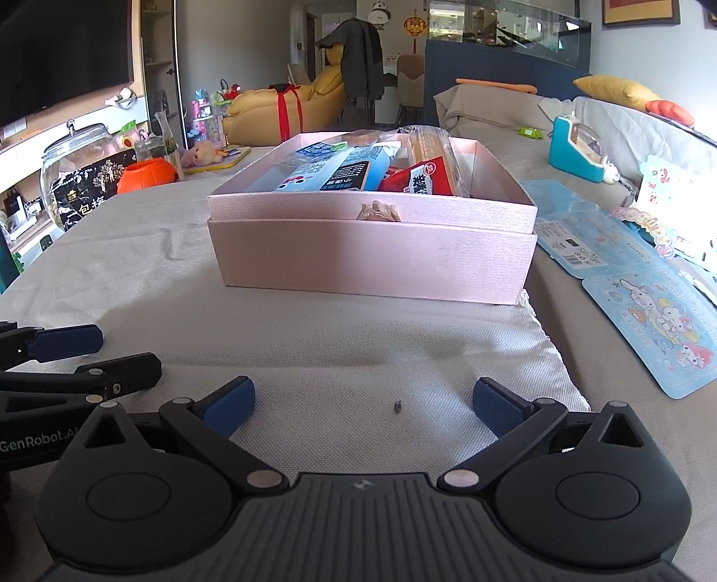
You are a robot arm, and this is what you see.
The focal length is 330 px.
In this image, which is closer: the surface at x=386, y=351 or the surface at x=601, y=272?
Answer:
surface at x=386, y=351
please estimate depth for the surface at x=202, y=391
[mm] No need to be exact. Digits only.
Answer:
150
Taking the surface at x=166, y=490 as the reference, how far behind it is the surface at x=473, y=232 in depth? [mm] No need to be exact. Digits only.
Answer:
128
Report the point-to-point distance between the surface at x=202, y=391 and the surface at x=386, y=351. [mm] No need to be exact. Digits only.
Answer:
97
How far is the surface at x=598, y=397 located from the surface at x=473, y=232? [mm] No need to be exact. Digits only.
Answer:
218
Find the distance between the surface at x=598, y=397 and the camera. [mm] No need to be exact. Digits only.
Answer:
247
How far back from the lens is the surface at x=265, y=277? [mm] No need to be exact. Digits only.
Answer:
211
